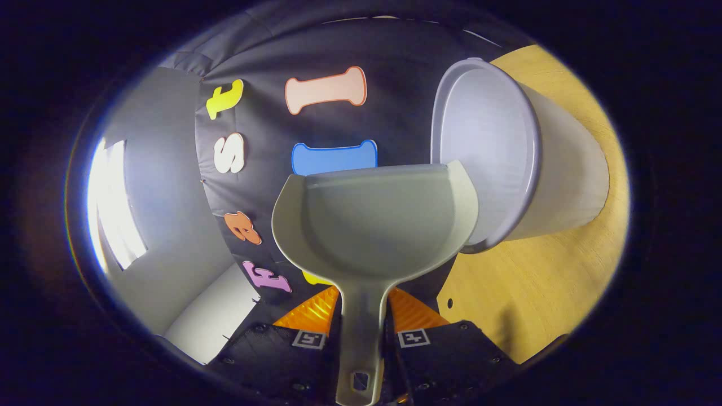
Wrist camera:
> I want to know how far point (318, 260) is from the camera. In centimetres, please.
About 16.0 cm.
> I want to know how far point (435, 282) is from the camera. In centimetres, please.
About 74.1 cm.
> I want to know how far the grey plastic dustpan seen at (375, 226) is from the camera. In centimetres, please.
About 17.5 cm.
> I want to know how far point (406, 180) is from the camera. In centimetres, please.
About 19.0 cm.
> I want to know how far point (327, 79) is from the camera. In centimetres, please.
About 51.9 cm.
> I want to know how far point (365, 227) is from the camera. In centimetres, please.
About 17.7 cm.
